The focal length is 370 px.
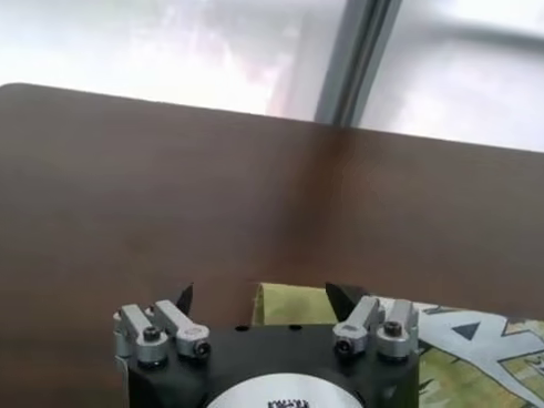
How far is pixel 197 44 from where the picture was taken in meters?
0.643

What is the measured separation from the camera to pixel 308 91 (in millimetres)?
717

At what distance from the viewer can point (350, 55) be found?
0.686 meters

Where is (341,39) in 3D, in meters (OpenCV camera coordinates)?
(0.126, -0.299, 0.672)

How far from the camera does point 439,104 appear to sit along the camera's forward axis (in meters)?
0.763

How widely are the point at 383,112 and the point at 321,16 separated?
0.230 meters

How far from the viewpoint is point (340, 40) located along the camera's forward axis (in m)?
0.672

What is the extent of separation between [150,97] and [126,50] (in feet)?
0.292

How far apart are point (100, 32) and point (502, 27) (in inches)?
28.47

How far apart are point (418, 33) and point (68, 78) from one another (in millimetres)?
646

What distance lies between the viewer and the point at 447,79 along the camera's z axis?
2.413 ft

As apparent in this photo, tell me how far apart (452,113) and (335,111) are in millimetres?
251

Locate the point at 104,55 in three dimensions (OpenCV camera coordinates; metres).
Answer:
(-0.298, -0.263, 0.627)

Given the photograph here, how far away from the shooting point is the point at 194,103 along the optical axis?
2.290ft

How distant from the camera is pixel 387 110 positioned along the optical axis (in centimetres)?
75.7

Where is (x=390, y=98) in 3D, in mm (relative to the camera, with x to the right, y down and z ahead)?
(235, -211, 745)

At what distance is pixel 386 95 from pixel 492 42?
208 mm

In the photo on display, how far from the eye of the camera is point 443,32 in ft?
2.259
